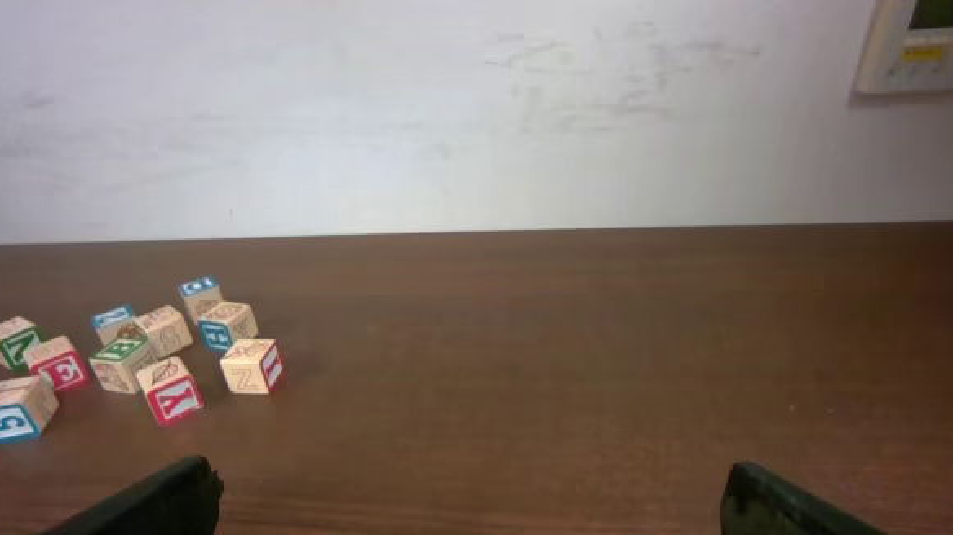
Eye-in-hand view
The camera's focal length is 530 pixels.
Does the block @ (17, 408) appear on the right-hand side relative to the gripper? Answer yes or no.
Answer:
No.
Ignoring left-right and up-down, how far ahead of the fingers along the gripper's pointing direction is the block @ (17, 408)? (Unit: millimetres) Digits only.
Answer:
215
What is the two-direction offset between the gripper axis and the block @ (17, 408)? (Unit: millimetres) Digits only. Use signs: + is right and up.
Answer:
(-305, -147)
